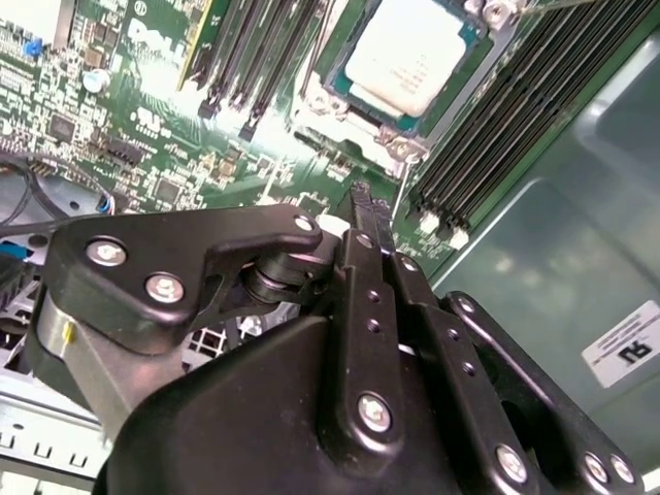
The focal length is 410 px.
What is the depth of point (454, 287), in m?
0.237
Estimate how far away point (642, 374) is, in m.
0.127
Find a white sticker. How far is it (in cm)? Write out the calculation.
Location: (624, 345)
Endpoints: (615, 326), (644, 363)
Size in the image = sqrt((644 - 615)^2 + (363 - 326)^2) = 47 px
Actual size: about 1.5 cm
Distance from the camera = focal length * actual size / size in the image = 410 * 1.5 / 47 = 13.1 cm
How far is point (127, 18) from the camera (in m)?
0.179
